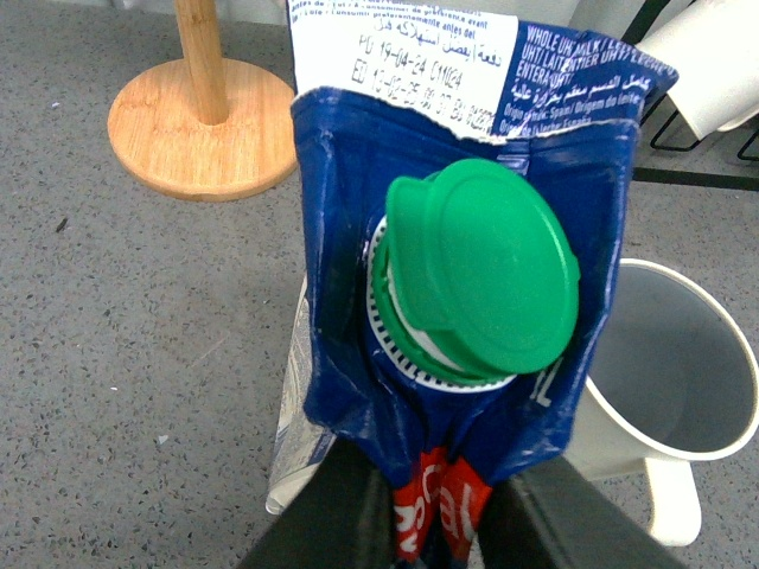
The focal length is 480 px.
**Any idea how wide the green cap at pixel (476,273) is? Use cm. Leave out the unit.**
2.7

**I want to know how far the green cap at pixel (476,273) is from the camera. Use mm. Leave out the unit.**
58

